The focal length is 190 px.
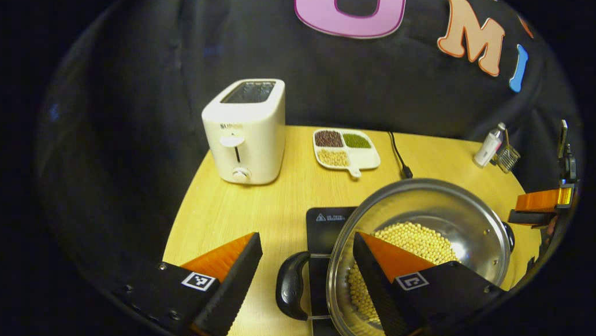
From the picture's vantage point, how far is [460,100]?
15.05 inches

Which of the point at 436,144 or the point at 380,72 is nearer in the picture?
the point at 380,72

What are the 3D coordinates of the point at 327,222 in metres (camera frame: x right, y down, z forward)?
(0.041, 0.090, 0.251)

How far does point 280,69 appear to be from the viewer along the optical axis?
0.40 metres

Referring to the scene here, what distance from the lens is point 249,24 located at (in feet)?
1.00

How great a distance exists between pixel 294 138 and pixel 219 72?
11.58 inches

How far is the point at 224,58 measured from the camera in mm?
369

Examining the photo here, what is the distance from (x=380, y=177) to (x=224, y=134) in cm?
32.9

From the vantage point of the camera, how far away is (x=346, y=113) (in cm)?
48.0

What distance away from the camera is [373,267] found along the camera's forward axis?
0.310ft

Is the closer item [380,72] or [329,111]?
[380,72]

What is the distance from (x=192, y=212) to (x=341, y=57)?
501mm

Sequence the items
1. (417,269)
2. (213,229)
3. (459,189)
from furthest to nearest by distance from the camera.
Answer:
1. (213,229)
2. (459,189)
3. (417,269)

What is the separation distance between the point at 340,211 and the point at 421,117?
0.45 metres

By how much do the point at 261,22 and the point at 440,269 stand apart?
543 millimetres

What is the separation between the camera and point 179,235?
0.842 feet

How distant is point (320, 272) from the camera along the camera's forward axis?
0.652ft

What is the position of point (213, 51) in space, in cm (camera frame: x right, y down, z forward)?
(-22.9, -33.9, 35.3)

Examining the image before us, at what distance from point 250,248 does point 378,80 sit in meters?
0.49

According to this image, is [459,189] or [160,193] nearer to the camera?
[459,189]

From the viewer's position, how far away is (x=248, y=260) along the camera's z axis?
0.11 m

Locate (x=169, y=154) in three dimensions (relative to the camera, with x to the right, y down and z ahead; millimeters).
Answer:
(-399, -41, 471)

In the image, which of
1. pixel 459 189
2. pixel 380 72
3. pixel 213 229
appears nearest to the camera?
pixel 459 189
